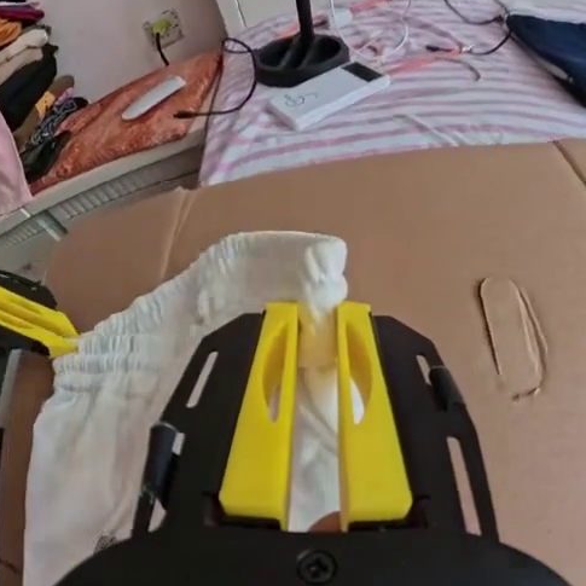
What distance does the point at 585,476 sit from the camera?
18.1cm

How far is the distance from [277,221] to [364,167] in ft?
0.426

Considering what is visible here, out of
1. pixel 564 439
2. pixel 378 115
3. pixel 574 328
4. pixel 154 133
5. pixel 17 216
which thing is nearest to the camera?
pixel 564 439

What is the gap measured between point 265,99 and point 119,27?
2.565 feet

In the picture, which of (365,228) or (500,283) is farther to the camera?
(365,228)

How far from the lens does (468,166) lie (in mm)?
363

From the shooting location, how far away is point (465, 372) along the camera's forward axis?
0.836 ft

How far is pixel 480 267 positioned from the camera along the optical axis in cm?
29.7

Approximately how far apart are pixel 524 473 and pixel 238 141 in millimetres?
544

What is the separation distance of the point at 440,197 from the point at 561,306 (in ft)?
0.571

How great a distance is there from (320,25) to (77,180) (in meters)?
0.673

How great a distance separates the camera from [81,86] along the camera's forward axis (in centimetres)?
97.6

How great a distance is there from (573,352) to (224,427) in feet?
1.013

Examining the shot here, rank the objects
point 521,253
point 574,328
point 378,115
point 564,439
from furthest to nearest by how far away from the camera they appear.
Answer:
point 378,115 > point 521,253 > point 574,328 > point 564,439

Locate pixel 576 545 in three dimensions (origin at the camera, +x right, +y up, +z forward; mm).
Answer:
(217, -196, 156)

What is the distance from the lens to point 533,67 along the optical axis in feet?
1.525

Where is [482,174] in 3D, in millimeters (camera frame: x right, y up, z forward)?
(225, 144, 352)

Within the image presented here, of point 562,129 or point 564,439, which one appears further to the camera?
point 562,129

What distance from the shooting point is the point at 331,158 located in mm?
432

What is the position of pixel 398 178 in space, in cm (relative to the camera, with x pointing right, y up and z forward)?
(12.4, 13.8, 37.8)

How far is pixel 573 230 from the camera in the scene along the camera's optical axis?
287 mm

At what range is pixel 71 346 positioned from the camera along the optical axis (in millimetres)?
320

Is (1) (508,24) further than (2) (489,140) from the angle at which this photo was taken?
Yes
